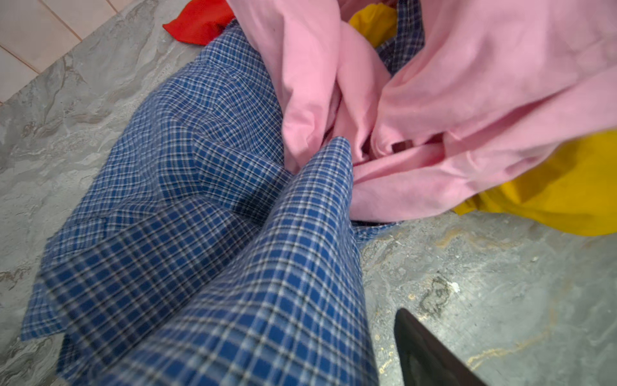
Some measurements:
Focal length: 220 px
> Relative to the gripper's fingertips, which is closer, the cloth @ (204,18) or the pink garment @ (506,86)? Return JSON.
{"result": "pink garment"}
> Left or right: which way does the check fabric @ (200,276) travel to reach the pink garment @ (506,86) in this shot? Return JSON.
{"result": "right"}
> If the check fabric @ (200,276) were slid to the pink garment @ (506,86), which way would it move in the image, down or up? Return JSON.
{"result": "up"}
